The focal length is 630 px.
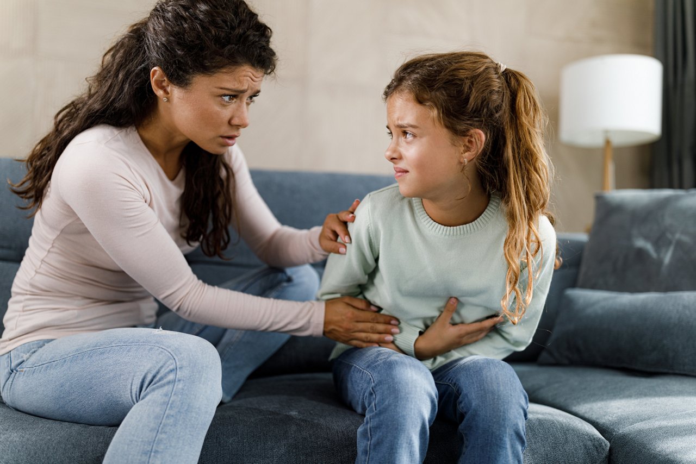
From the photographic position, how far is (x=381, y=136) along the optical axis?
2.71 metres

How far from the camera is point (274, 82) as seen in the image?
8.34ft

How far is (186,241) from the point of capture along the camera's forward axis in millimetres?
1568

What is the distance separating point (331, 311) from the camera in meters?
1.38

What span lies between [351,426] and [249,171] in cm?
96

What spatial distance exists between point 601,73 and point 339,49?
1.07 m

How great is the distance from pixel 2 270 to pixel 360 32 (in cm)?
168

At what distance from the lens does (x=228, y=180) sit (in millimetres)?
1592

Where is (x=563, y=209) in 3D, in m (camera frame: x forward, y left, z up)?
(2.97, -1.02, 0.10)

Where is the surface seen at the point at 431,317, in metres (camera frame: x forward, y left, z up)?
(1.40, -0.19, -0.19)

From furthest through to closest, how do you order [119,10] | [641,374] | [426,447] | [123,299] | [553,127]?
[553,127], [119,10], [641,374], [123,299], [426,447]

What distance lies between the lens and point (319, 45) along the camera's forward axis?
260cm

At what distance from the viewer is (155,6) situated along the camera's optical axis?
1.31 m

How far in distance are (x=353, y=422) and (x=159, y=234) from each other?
55 centimetres

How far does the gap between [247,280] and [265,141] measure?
3.53 ft

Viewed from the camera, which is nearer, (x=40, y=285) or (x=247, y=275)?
(x=40, y=285)

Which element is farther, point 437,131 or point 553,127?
point 553,127

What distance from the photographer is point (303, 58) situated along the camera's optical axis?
259cm

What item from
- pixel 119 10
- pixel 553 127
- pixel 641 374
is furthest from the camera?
pixel 553 127

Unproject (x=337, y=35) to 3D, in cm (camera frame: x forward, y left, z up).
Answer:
(262, 4, 82)

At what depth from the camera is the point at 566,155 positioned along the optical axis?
2992mm

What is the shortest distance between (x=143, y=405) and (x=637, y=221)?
1.60 m

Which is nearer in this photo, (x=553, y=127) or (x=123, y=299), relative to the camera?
(x=123, y=299)
